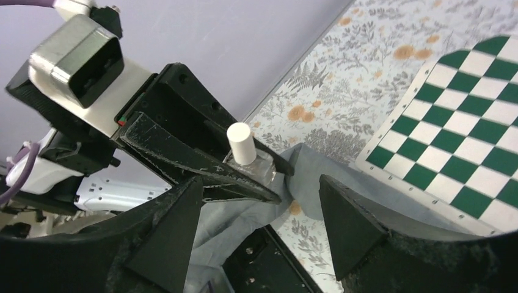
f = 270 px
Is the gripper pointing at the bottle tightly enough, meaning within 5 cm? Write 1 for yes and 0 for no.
1
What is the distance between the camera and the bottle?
19.1 cm.
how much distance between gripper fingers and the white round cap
3.6 cm.
